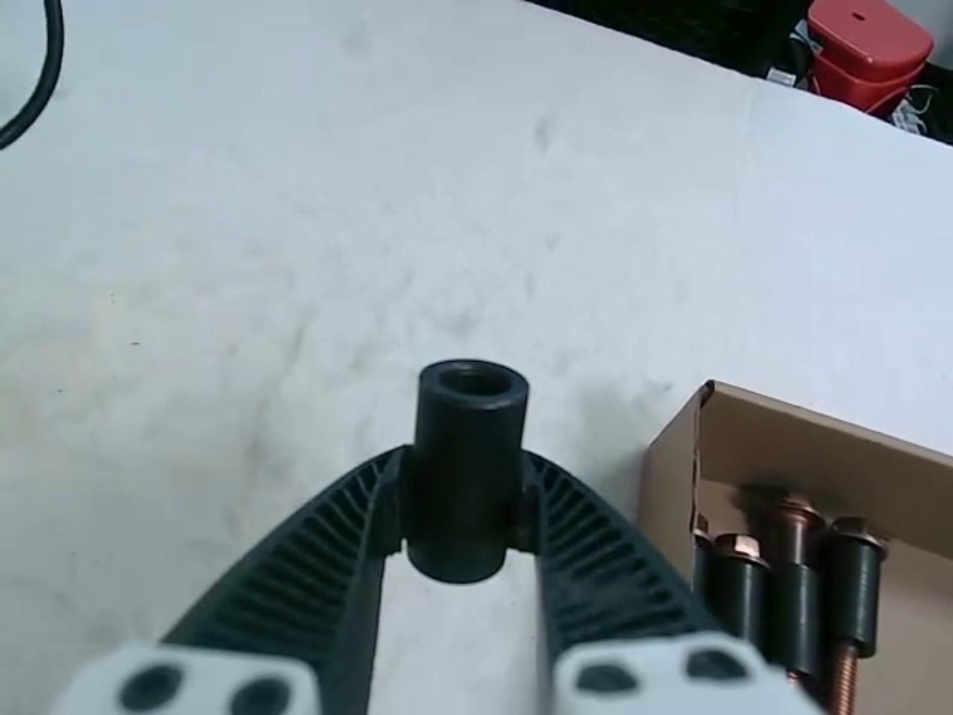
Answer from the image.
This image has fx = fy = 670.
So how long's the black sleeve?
43 mm.

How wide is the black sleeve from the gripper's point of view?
24 mm.

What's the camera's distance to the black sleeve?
120 mm.

